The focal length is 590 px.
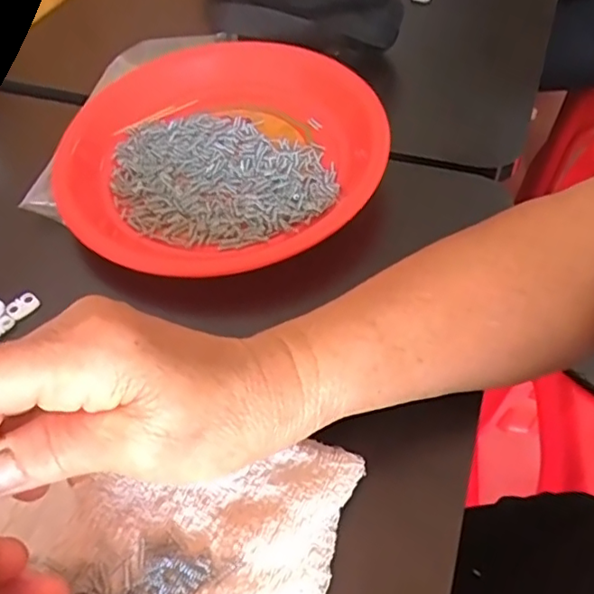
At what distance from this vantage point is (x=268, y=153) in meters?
0.424

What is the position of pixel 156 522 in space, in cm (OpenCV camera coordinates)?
(-6.2, 10.0, 26.1)

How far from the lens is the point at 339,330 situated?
24.9cm

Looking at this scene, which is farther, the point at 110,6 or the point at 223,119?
the point at 110,6

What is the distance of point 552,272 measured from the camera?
0.283 metres

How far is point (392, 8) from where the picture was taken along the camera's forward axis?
481mm

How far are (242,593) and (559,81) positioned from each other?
1015mm

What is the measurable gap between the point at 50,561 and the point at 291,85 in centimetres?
36.1

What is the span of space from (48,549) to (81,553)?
0.054ft

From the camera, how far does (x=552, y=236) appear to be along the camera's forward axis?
29.6 centimetres

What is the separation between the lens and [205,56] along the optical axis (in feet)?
1.530

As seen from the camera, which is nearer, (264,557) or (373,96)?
(264,557)

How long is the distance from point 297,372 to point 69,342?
0.287 feet

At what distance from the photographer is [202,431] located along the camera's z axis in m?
0.204

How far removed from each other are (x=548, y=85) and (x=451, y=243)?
2.849 feet

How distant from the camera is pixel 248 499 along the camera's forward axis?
263mm

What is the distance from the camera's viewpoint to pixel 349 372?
24.4 centimetres

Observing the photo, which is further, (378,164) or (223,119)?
(223,119)

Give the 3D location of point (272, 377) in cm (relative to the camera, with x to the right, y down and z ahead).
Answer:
(-1.0, 3.1, 22.7)

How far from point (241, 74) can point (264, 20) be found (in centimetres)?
7.2

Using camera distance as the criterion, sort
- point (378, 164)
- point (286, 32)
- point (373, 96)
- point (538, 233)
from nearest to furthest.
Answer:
point (538, 233) < point (378, 164) < point (373, 96) < point (286, 32)

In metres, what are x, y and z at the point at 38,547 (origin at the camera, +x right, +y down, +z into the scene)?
(-0.114, 0.111, 0.260)

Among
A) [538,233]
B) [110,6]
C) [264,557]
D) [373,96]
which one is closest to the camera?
[264,557]
